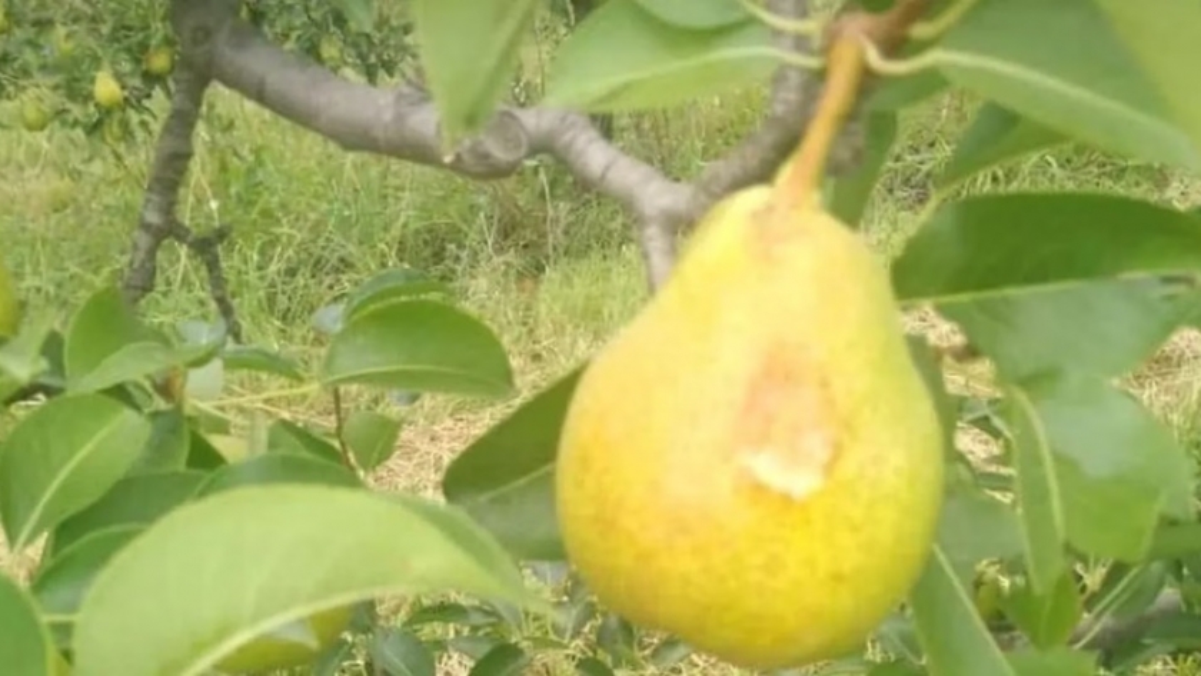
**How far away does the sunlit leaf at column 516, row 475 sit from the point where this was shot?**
The depth is 63.5 centimetres.

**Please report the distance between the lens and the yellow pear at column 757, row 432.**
It's about 51.4 centimetres away.

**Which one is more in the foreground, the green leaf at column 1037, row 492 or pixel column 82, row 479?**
The green leaf at column 1037, row 492.

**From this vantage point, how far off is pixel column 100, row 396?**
Somewhere near 69.6 centimetres.

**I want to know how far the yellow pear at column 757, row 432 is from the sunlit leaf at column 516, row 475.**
13.0 centimetres

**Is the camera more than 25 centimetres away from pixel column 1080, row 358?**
yes

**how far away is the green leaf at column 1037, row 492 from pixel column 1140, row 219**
Straight line: 6.1 centimetres.

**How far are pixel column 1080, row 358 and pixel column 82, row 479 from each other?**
Roughly 23.5 centimetres.

